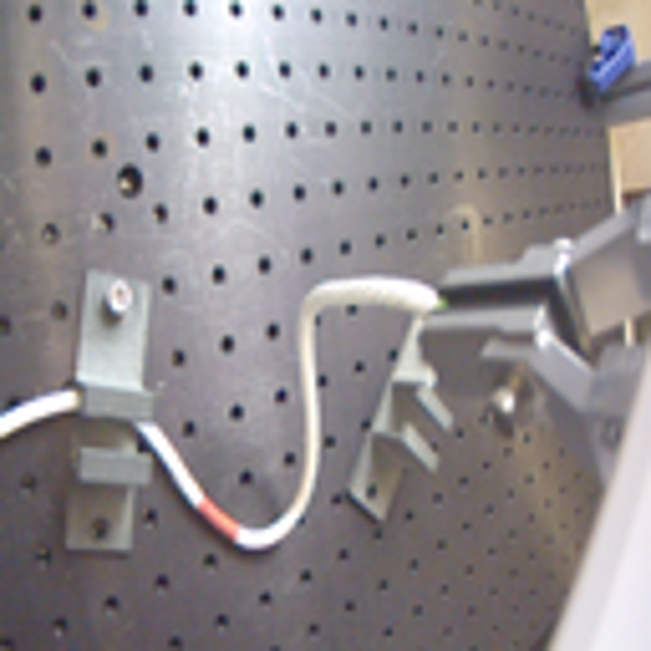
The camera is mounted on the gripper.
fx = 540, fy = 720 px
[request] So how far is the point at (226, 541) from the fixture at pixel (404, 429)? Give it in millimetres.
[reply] About 102 millimetres.
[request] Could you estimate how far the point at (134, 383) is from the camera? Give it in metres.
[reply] 0.222 metres, roughly.
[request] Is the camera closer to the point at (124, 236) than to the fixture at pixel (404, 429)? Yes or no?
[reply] Yes
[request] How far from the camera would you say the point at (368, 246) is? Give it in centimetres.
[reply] Depth: 30.0 centimetres.
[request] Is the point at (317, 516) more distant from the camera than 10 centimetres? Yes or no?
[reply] Yes
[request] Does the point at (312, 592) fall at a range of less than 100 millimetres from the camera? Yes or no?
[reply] No
